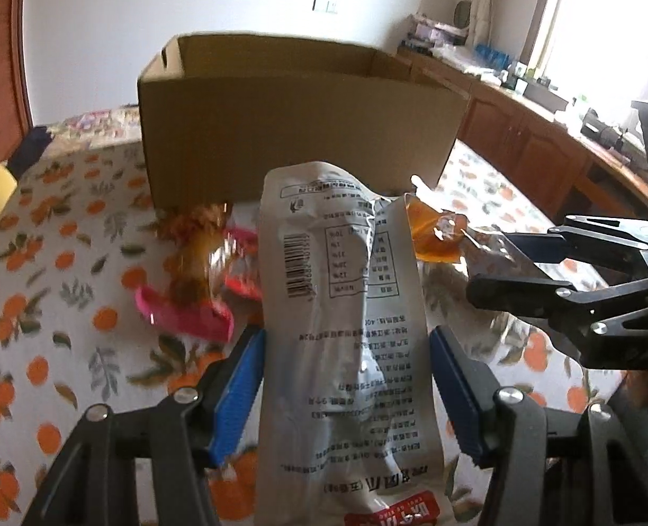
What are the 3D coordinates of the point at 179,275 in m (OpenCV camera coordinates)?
(-0.090, 0.009, 0.188)

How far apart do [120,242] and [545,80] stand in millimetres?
2023

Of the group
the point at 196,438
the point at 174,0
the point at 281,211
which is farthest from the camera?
the point at 174,0

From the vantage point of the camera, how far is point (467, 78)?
142.4 cm

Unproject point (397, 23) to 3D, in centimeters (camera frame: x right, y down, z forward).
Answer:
(46.8, -162.9, 173.4)

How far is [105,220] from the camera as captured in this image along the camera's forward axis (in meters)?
0.24

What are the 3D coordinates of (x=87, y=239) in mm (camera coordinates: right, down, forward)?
(-206, -17, 226)

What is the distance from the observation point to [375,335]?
0.11 metres

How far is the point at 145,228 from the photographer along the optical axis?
24.8 centimetres

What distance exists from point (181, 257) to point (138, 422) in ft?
0.47

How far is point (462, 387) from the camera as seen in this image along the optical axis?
3.15 inches

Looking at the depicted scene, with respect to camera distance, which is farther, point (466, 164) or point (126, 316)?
point (466, 164)

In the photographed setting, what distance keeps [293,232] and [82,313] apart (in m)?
0.18

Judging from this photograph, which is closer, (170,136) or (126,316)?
(126,316)

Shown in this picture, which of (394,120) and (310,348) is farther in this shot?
(394,120)

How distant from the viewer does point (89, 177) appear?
0.933 ft

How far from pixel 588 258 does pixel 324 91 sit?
22.2 cm

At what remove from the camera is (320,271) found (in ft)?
0.39

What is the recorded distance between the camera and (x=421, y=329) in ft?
0.37

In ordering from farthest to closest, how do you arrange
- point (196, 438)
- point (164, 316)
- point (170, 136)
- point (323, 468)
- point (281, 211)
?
1. point (170, 136)
2. point (164, 316)
3. point (281, 211)
4. point (323, 468)
5. point (196, 438)

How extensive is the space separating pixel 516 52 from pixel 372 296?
2.14 meters

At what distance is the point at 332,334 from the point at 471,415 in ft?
0.17

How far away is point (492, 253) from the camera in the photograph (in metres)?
0.15
